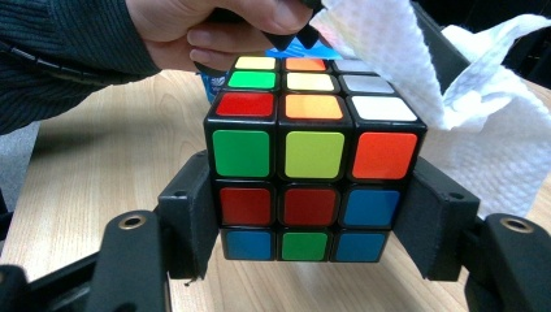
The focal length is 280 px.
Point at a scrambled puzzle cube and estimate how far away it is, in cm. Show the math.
Position in the image: (312, 170)
Edge pixels: (209, 158), (414, 161)
Size in pixels = sqrt((414 - 209)^2 + (161 - 158)^2) = 205 px
True size: about 5.7 cm
Depth = focal length * true size / size in pixels = 280 * 5.7 / 205 = 7.8 cm
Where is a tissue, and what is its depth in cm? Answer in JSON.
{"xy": [456, 98], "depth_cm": 12.1}
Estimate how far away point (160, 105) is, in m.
0.308
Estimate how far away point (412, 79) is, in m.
0.108
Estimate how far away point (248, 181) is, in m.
0.082
